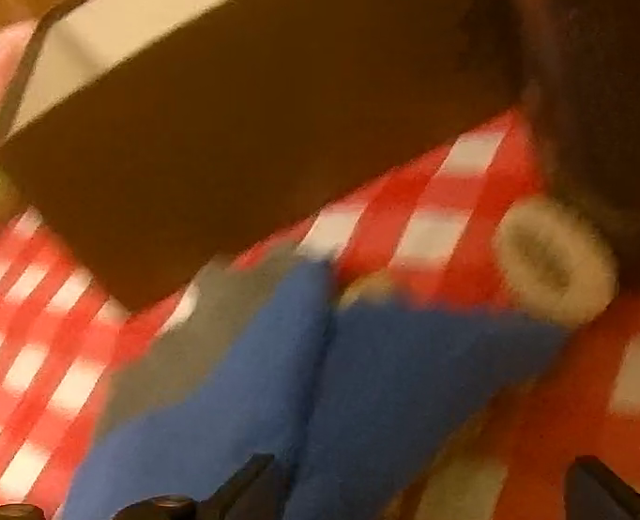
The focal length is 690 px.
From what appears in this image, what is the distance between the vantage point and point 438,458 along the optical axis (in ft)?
0.754

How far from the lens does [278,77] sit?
0.302 meters

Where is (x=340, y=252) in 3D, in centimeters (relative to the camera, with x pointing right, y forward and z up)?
(0.9, 32.5, 0.4)

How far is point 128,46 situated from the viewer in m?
0.512

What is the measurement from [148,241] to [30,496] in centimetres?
13.7

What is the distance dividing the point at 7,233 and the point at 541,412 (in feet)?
1.446

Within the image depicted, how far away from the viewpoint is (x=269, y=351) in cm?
25.7

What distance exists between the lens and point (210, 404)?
0.832ft

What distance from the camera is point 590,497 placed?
0.109m

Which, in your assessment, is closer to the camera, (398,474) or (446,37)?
(398,474)

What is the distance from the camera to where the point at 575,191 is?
21.8 centimetres

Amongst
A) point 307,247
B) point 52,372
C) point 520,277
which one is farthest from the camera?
point 52,372

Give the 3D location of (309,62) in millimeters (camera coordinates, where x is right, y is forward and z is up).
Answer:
(-6, 301, 86)

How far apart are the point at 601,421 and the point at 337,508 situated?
0.294ft

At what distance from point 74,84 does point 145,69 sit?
213 millimetres

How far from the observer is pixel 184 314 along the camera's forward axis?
0.347m

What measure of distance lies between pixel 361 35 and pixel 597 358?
0.169 meters

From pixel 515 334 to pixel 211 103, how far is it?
0.164 meters

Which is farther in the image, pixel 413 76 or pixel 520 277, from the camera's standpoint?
pixel 413 76

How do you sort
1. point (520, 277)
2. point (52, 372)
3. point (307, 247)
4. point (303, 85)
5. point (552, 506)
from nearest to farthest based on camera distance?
point (552, 506), point (520, 277), point (303, 85), point (307, 247), point (52, 372)

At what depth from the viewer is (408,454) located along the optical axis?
20.4cm

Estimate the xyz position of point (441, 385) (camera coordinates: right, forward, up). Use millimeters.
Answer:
(38, 217, -39)

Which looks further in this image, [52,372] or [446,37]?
[52,372]
